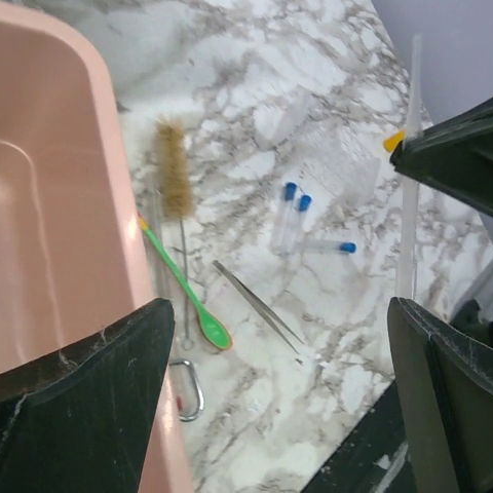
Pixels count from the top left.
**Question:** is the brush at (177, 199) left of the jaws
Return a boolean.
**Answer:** True

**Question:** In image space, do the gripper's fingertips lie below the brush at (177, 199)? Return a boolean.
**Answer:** True

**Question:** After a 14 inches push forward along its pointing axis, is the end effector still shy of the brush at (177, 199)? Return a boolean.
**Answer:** False

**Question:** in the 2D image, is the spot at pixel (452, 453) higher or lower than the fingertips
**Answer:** Lower

